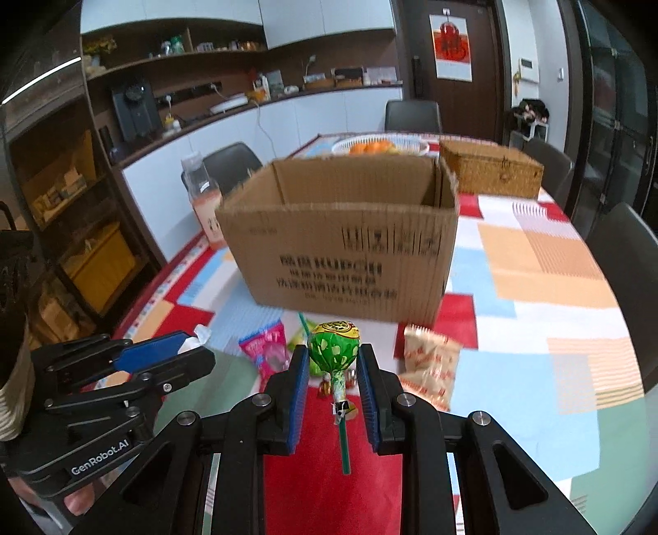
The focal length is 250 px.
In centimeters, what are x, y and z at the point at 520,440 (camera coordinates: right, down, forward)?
(18.2, 15.2, 15.8)

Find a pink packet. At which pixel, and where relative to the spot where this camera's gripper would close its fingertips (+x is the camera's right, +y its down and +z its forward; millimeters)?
(267, 350), offset (-69, 33, 124)

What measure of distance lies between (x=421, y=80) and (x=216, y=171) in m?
2.022

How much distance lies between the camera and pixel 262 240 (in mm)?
241

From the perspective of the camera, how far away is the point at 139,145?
924mm

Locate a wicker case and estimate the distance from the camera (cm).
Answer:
(492, 173), 44.8 cm

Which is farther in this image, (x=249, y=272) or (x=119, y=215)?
(x=119, y=215)

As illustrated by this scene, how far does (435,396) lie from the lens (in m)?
0.186

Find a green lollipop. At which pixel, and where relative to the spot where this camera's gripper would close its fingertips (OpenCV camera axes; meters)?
[334,348], offset (0.000, -0.009, -0.023)

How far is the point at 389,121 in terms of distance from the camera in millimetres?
1420

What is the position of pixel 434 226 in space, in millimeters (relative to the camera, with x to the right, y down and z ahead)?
(77, -43, 178)

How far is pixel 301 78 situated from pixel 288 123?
1.889 ft

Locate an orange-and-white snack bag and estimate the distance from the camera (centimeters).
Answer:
(432, 371), 20.0 centimeters

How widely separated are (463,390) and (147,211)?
1145 millimetres

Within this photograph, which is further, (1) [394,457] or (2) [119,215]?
(2) [119,215]

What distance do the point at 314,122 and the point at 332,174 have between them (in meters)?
1.899

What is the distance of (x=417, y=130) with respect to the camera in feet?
4.545

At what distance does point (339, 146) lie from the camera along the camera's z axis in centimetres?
64.5

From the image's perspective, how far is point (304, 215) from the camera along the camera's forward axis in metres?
0.206

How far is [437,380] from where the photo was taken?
0.193 m

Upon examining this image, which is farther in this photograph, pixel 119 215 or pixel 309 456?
pixel 119 215
